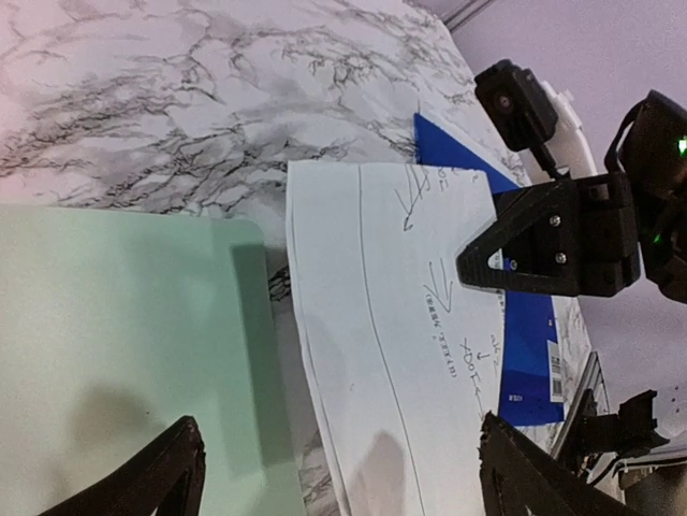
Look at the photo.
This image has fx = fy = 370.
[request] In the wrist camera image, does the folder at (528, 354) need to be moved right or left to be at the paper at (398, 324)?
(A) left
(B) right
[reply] A
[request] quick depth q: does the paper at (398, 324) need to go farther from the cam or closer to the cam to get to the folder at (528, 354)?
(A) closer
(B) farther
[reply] B
